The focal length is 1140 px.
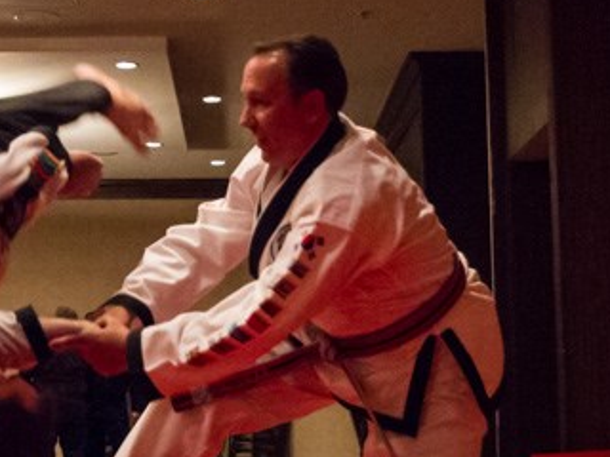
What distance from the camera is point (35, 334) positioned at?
224 cm

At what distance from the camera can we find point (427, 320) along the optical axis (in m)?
2.61

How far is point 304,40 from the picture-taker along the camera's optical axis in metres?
2.70

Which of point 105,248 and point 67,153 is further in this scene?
point 105,248

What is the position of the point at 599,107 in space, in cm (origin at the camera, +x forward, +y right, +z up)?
(504, 130, 54)

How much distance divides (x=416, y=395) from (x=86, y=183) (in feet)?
2.88

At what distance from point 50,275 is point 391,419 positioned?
459 inches

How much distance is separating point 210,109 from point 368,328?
7.62 m

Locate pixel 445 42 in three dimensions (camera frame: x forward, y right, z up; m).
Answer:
(8.45, 1.04, 1.38)

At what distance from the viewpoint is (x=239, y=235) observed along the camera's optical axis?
2867mm

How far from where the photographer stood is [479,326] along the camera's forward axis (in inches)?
105

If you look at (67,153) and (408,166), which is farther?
(408,166)

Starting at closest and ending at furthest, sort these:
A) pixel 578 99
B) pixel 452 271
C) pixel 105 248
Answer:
1. pixel 452 271
2. pixel 578 99
3. pixel 105 248

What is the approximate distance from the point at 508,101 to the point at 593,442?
2.16m

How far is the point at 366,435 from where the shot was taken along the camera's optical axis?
2737 millimetres

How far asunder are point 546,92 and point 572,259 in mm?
860

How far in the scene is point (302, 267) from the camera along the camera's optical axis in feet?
7.41

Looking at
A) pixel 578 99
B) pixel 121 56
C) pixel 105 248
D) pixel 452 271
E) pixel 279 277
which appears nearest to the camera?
pixel 279 277

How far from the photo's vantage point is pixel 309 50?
267 cm

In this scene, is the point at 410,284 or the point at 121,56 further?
the point at 121,56

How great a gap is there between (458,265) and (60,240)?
38.2 ft

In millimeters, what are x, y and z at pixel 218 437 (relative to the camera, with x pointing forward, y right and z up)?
(2653, -201, -485)

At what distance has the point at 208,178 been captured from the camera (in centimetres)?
1280
